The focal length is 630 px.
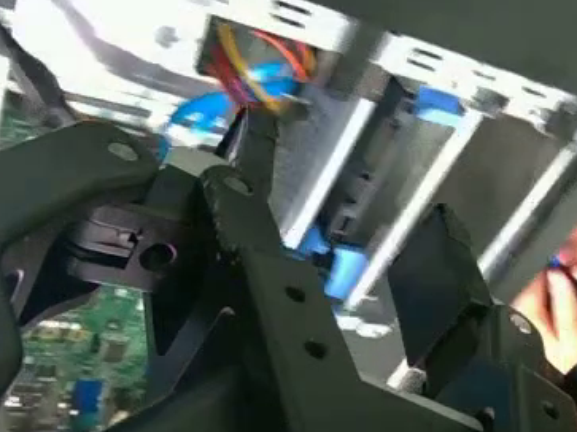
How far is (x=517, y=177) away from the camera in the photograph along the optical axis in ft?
0.867

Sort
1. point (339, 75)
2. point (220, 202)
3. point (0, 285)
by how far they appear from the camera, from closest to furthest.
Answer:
point (0, 285) < point (220, 202) < point (339, 75)

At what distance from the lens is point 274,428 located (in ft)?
0.237

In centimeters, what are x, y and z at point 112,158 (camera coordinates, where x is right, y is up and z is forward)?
(-2.9, 1.0, 10.6)

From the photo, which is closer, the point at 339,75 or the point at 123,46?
the point at 339,75

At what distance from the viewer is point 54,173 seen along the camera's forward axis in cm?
9.6

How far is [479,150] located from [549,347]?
32.0 centimetres

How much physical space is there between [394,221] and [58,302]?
17.7 centimetres

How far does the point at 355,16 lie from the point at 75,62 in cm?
22.1

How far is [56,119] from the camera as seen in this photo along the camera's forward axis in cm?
28.0

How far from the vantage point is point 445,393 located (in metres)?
0.113

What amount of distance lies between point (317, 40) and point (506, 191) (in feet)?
0.419

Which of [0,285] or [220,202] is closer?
[0,285]

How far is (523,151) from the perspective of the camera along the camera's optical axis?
266 mm

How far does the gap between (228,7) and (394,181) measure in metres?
0.105

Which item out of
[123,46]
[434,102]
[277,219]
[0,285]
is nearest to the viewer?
[0,285]

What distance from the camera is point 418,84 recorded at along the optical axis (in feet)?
0.711

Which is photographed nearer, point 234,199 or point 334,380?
point 334,380

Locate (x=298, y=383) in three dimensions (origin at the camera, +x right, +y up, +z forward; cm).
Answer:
(0.1, -2.0, 7.5)

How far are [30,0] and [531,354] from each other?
0.303m

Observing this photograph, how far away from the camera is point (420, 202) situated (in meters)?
0.254

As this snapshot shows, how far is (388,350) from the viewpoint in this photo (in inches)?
12.93

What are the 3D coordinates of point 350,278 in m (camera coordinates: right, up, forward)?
(0.027, -0.027, 0.269)
